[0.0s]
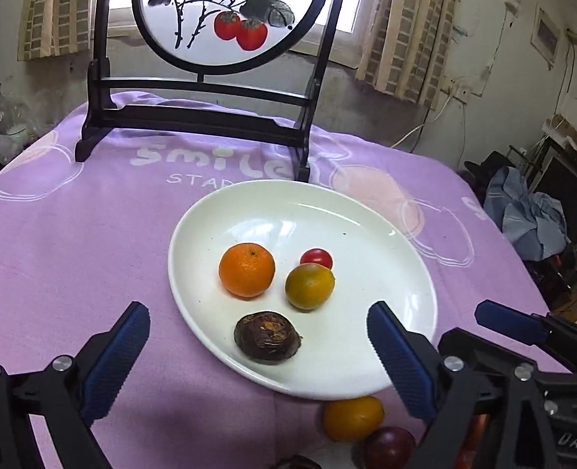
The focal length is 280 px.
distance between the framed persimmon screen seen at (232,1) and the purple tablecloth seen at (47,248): 0.38m
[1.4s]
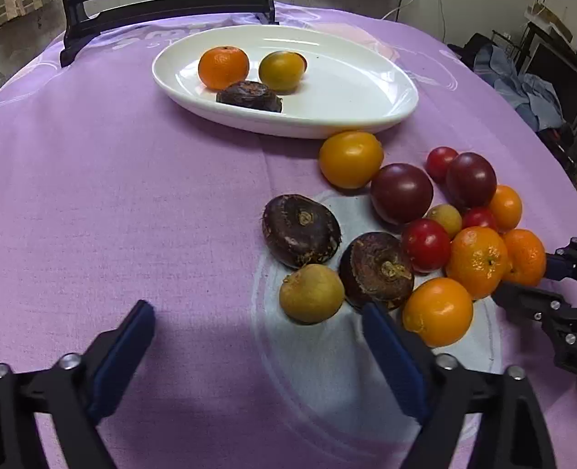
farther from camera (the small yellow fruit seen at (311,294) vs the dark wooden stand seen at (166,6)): The dark wooden stand
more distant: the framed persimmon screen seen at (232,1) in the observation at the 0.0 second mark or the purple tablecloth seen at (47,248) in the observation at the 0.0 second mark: The framed persimmon screen
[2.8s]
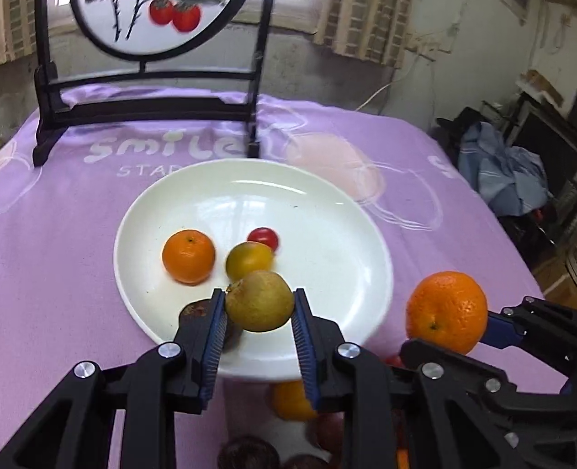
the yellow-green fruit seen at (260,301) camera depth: 0.11m
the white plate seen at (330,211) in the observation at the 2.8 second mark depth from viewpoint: 0.33m
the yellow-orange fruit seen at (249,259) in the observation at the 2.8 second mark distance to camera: 0.22m
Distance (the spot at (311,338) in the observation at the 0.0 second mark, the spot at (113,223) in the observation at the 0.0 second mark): 0.23m
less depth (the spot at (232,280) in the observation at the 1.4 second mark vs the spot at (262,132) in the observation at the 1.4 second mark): The spot at (232,280) in the observation at the 1.4 second mark
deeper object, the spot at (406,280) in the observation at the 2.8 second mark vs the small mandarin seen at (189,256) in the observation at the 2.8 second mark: The spot at (406,280) in the observation at the 2.8 second mark
